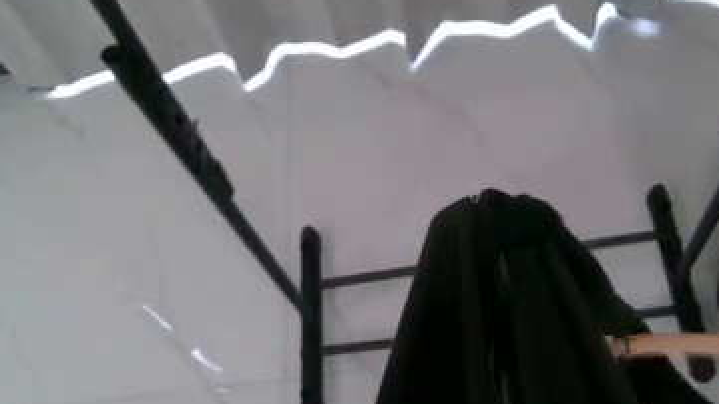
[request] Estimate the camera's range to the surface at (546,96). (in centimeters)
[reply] roughly 147.8 cm
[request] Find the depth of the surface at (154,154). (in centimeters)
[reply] roughly 156.4 cm
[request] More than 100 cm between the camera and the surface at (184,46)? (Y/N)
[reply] Y
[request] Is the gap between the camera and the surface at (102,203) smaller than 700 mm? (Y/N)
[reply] N
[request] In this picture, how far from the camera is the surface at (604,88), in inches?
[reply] roughly 57.6 in
